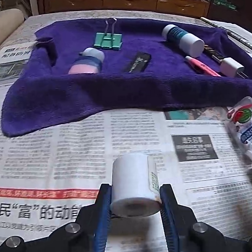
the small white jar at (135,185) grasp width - 2.6 cm
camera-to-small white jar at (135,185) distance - 10.3 cm
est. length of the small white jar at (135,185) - 3.8 cm
